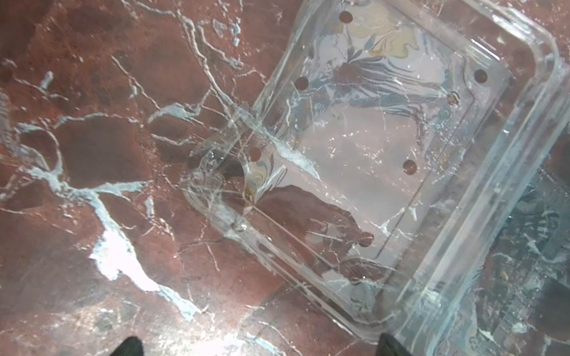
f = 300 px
Operator: In this photo, does the spot at pixel column 188, row 192 lie less than 10cm from the point the shot was taken from? Answer in JSON.
Robot: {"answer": false}
Operator: From the camera, how far is the spot at pixel column 131, row 270, in centimeters? Round it. Answer in JSON.
Robot: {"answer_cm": 16}
Operator: How distant is the spot at pixel column 187, row 132 from the spot at pixel column 188, row 192, in centimeters? Round it. Answer in JSON.
Robot: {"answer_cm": 3}
